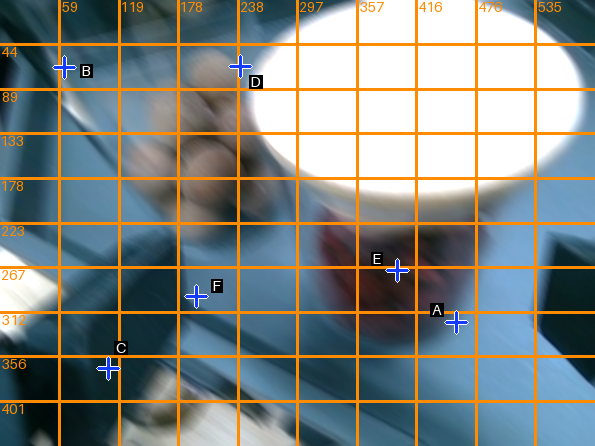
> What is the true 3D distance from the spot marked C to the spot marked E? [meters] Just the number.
0.063
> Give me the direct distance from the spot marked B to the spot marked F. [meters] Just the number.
0.089
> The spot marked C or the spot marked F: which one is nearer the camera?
spot marked C
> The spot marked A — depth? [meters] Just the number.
0.132
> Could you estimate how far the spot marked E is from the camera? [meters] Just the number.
0.096
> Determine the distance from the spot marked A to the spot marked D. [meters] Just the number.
0.106
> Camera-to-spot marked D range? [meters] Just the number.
0.115
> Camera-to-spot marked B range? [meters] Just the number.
0.104
